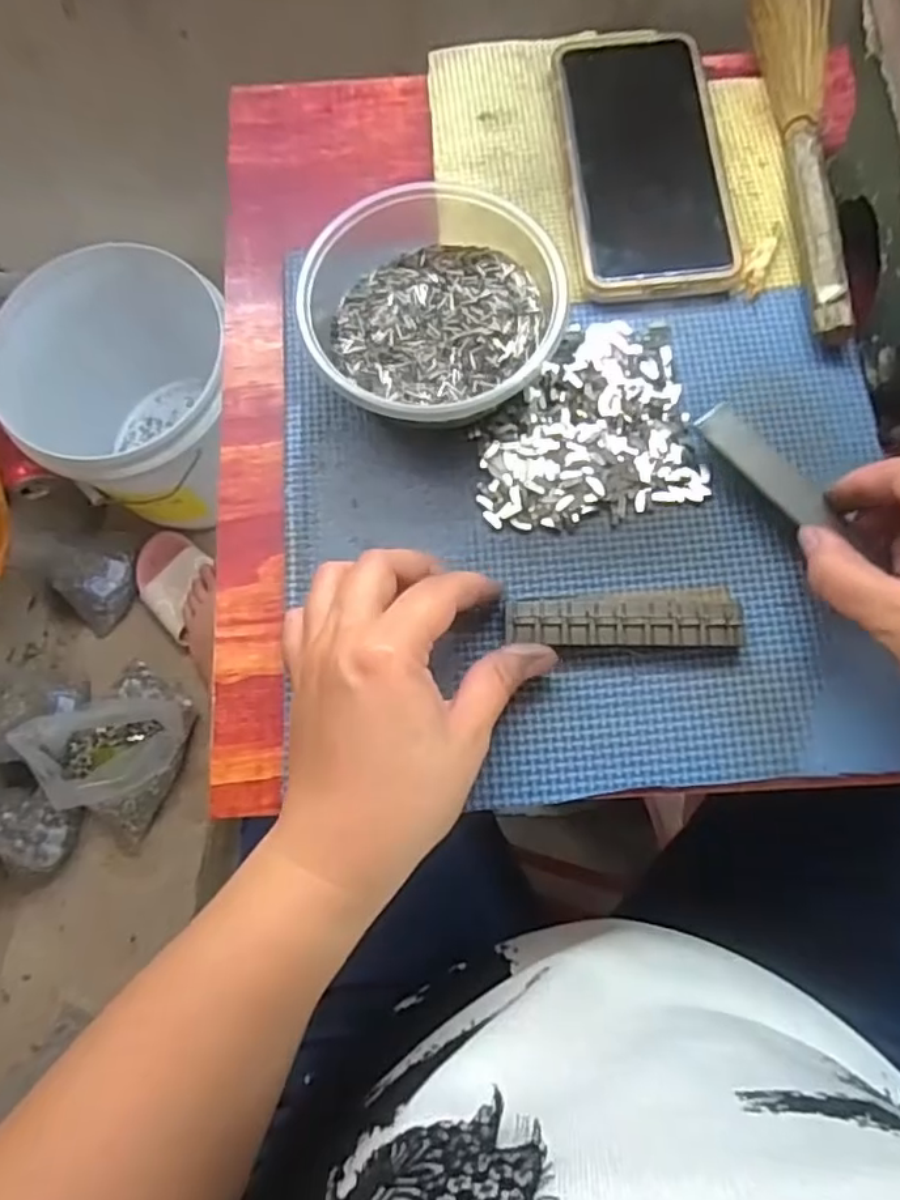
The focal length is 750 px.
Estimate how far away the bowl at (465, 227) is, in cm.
34.4
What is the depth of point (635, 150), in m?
0.374
